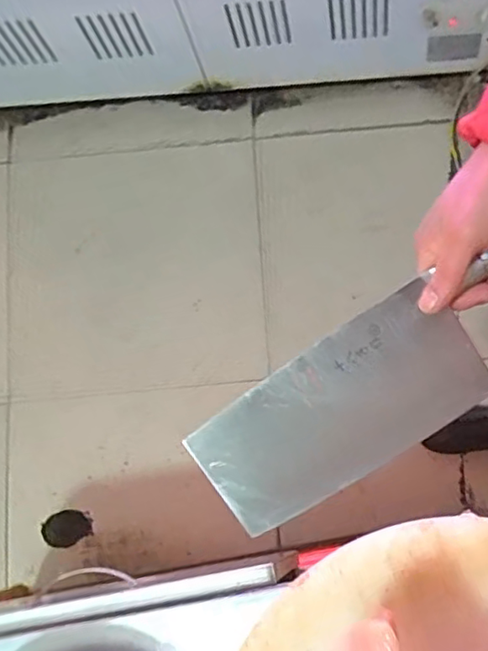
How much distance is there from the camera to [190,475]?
132.0 centimetres

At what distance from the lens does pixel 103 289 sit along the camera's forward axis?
154.5 centimetres

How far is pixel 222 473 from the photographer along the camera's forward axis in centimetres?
43.6

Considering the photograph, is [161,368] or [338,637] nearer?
[338,637]

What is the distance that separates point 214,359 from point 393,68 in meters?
0.79

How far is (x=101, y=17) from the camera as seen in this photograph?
4.381 feet

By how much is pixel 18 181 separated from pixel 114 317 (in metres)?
0.40

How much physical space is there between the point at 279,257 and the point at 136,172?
39.7 centimetres

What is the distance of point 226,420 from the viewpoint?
43.5 centimetres

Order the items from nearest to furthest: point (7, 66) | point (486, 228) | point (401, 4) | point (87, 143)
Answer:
point (486, 228)
point (401, 4)
point (7, 66)
point (87, 143)

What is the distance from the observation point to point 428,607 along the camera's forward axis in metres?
0.42

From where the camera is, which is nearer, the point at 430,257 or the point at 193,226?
the point at 430,257

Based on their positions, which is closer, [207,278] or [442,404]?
[442,404]

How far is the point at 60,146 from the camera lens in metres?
1.64

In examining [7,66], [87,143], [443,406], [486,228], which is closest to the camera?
[486,228]

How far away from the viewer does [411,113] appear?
58.46 inches

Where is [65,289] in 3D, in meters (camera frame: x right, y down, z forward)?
(-0.399, -0.069, 1.544)

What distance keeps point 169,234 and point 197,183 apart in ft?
0.46

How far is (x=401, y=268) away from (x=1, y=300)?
0.97m

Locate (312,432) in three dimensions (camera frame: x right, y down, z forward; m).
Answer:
(0.052, 0.080, 0.430)

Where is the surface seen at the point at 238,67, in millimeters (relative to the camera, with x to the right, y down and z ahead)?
(7, -561, 1454)

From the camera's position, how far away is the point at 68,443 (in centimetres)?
141.5

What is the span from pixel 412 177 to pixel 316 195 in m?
0.24
